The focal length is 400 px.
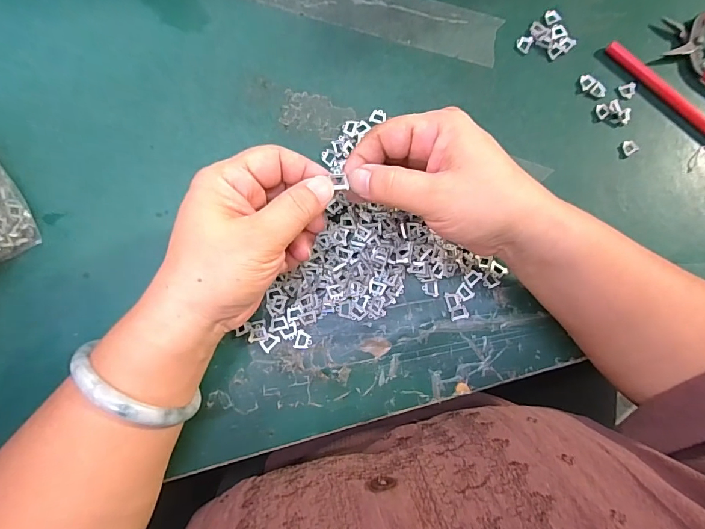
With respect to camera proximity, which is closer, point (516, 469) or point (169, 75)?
point (516, 469)

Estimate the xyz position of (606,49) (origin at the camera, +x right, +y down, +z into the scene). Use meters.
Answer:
(0.205, -0.171, 0.318)

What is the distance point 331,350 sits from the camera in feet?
0.91

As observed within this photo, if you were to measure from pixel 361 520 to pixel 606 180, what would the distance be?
294 mm

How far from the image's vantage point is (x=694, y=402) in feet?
0.70

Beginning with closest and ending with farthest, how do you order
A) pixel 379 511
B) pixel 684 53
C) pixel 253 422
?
pixel 379 511 → pixel 253 422 → pixel 684 53

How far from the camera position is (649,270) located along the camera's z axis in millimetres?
217

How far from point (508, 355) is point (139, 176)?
0.962 ft

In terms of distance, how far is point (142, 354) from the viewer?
0.20 metres

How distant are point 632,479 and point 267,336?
0.727ft

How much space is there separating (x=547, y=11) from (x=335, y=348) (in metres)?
0.32

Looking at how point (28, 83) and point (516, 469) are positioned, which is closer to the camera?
point (516, 469)

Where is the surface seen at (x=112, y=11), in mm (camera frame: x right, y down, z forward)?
(-176, -186, 325)

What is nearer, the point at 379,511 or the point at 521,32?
the point at 379,511

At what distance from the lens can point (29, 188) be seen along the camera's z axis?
0.979 ft

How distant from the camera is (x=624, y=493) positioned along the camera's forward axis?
17.0 cm

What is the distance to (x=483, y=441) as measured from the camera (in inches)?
8.37

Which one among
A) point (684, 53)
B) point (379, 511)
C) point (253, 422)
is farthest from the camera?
point (684, 53)

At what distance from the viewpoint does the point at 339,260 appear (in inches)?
11.14

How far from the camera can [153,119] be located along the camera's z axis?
31.1 cm

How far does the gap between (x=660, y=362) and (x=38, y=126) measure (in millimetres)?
437

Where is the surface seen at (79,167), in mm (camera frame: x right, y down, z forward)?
(-189, -67, 302)

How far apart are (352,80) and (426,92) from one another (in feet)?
0.19
